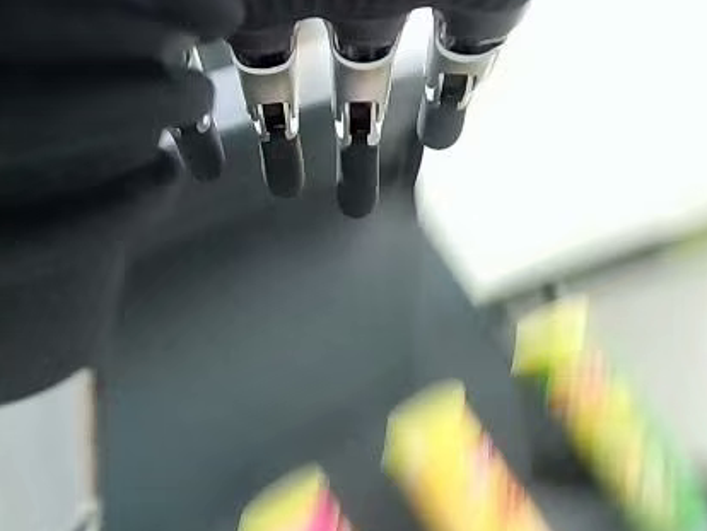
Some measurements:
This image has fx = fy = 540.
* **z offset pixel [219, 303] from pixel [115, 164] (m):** 0.511
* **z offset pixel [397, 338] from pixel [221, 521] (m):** 0.118
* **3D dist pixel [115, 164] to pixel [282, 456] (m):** 0.540
